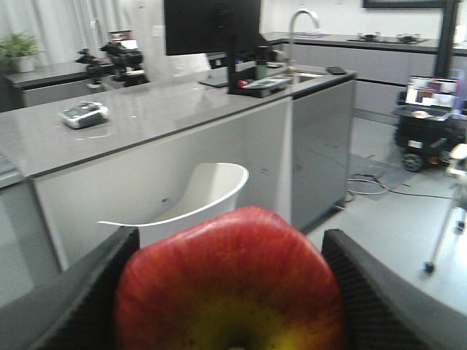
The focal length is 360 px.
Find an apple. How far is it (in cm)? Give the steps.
Location: (230, 280)
Endpoints: (120, 278), (333, 278)
Apparent size = 333 - 120 = 213 px
Real size ≈ 5.7 cm
Depth = focal length · real size / apparent size = 360 · 5.7 / 213 = 9.6 cm
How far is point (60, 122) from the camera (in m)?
1.439
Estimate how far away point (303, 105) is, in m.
1.823
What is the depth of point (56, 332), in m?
0.064
